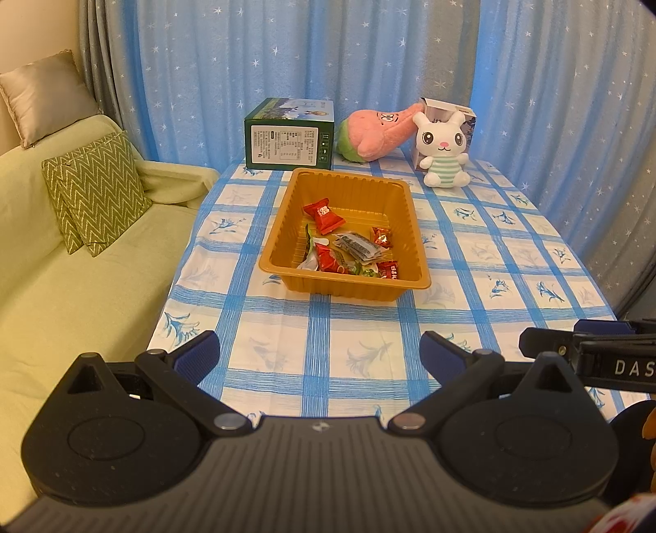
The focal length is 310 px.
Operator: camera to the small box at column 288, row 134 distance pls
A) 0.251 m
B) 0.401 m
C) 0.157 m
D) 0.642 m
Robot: D) 0.642 m
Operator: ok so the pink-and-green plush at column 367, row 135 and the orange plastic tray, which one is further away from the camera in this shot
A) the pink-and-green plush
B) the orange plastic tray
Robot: A) the pink-and-green plush
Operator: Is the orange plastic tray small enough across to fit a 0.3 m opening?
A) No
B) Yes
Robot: B) Yes
